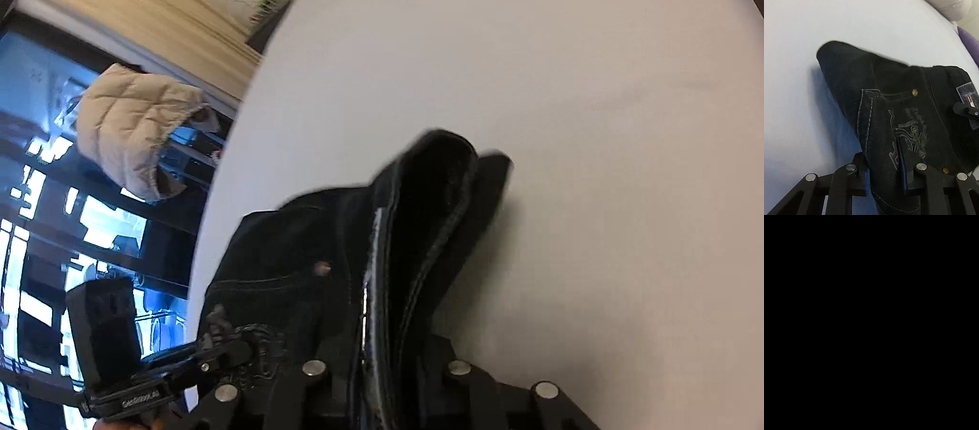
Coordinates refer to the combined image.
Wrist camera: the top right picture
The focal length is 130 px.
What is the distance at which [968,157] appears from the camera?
7.15 inches

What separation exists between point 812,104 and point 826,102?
0.018 metres

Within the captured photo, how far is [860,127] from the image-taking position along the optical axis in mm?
104

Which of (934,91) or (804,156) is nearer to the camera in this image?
(804,156)

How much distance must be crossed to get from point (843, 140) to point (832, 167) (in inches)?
1.36

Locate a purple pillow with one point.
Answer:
[976,52]

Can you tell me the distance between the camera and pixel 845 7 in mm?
245

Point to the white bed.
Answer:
(770, 75)

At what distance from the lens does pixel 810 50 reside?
0.565ft

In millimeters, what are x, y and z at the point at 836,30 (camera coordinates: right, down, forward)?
(-66, -140, 210)

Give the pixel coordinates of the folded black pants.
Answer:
[890,88]

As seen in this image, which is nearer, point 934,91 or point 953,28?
point 934,91

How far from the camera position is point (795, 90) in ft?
0.479

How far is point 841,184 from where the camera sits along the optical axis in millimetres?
63

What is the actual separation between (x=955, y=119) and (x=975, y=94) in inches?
2.52

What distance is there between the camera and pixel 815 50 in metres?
0.176

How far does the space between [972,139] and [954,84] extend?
0.352ft

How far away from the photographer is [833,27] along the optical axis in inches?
8.18

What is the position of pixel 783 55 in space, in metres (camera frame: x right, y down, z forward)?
(-0.127, -0.071, 0.148)

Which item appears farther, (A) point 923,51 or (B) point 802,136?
(A) point 923,51
